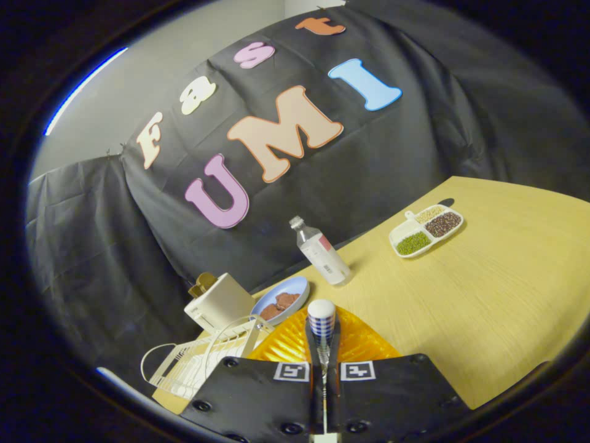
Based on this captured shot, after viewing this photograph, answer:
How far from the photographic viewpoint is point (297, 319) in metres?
0.115

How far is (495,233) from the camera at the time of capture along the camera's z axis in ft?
0.667

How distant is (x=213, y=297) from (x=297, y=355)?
493mm

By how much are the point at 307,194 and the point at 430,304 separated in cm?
59.7

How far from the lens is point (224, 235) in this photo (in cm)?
87.4

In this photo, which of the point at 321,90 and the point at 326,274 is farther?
the point at 321,90

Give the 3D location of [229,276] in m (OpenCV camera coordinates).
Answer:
(-0.225, 0.206, 0.629)

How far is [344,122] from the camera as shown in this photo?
2.003 ft

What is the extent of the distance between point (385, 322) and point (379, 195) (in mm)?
526

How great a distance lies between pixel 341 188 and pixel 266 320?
0.540m

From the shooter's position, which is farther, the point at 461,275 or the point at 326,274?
the point at 326,274

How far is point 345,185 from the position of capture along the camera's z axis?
0.684 metres

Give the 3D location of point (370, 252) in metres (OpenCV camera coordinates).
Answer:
(0.180, 0.085, 0.452)

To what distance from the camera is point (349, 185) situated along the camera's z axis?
68.0cm

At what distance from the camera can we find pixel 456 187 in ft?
1.395

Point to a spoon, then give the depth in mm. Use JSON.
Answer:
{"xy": [321, 323], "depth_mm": 92}

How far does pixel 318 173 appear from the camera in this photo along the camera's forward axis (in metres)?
0.696
